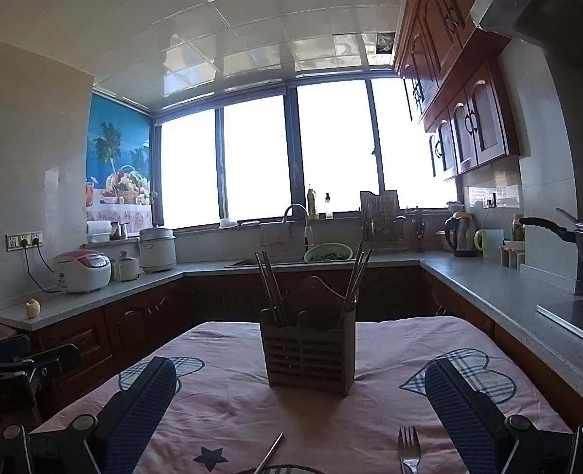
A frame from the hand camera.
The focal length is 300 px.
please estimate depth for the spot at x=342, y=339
approximately 0.394 m

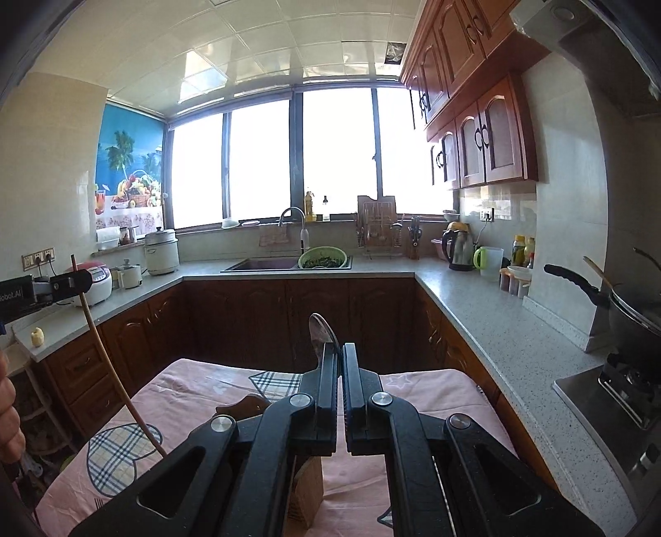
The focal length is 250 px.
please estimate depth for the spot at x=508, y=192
approximately 1.010 m

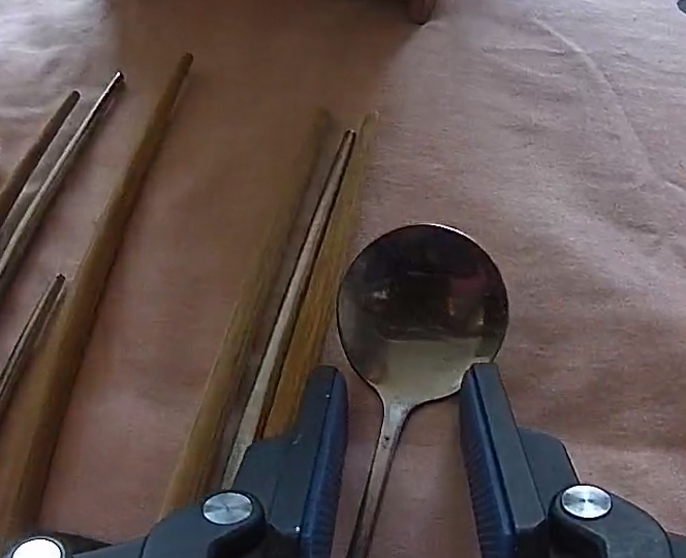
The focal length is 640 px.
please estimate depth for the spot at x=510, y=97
approximately 0.156 m

